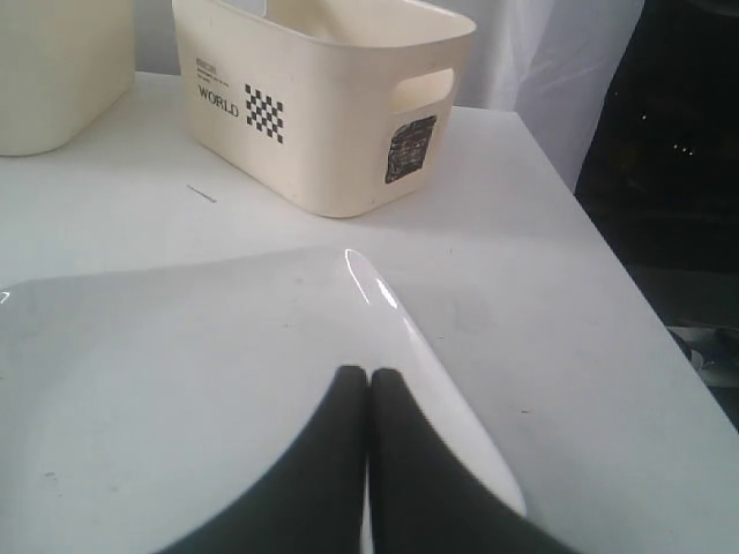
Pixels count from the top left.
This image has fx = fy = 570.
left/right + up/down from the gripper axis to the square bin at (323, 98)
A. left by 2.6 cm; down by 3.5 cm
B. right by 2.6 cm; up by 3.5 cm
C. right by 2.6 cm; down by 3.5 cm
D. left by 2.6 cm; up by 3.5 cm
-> D
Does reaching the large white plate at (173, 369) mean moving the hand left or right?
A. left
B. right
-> A
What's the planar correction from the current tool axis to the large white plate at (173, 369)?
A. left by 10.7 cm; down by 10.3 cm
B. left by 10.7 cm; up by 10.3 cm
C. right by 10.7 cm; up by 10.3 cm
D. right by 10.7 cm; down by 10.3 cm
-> A
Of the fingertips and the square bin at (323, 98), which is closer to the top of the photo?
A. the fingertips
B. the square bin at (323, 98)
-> B
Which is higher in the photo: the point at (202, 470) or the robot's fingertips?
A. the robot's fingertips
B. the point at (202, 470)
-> A
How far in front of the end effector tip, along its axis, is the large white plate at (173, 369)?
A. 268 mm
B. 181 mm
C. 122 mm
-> B
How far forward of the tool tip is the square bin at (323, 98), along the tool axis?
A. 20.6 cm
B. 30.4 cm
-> B
